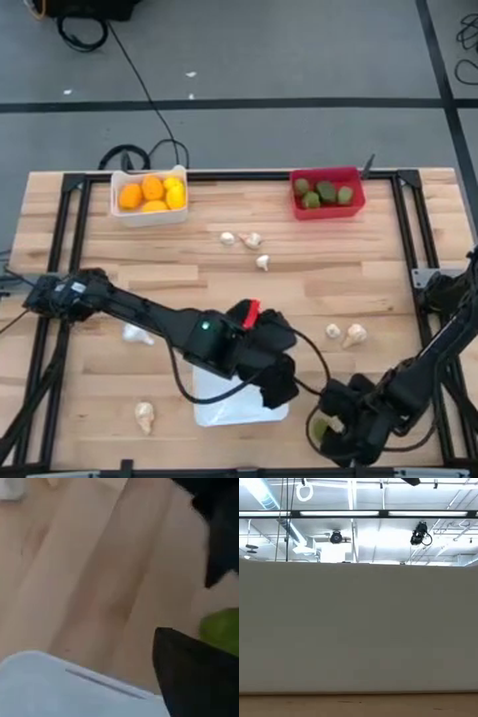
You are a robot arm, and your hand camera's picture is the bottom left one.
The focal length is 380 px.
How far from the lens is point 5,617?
295mm

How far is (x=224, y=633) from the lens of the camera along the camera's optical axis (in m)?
0.31

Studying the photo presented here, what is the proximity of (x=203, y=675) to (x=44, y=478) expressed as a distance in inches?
11.37

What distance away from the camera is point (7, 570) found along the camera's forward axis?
0.30m

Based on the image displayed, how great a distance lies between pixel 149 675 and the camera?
31.8 cm

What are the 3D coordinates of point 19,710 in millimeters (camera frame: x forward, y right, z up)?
(280, -75, -86)

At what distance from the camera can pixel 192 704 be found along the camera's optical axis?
9.4cm

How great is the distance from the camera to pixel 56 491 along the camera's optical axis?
33.5 centimetres

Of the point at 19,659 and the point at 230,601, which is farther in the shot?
the point at 230,601

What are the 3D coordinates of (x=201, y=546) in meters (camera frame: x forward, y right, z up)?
(0.360, 0.069, 0.046)

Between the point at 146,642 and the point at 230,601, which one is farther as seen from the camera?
the point at 230,601

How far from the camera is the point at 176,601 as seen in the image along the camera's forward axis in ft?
1.12

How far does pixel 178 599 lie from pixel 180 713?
0.804ft

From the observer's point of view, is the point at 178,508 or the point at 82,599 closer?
the point at 82,599

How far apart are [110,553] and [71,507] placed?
5.3cm

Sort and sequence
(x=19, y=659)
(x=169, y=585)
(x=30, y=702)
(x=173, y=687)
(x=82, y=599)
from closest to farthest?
(x=173, y=687), (x=19, y=659), (x=30, y=702), (x=82, y=599), (x=169, y=585)

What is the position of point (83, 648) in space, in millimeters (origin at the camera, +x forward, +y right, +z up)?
(307, -30, -41)

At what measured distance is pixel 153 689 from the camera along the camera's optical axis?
0.32 m

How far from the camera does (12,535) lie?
0.31 m

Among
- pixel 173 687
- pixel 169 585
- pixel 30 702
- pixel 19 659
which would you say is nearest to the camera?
pixel 173 687

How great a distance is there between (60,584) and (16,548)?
4.8 centimetres

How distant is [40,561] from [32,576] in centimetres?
1.5

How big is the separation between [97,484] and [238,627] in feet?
0.55
